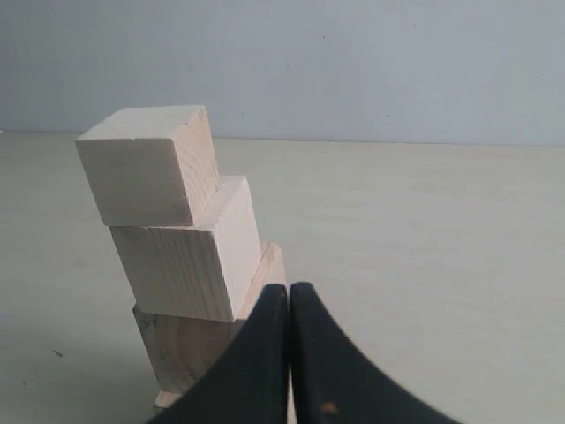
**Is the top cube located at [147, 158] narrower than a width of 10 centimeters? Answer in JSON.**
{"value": true}

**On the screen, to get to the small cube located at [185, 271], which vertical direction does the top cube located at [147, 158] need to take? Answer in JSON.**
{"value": "down"}

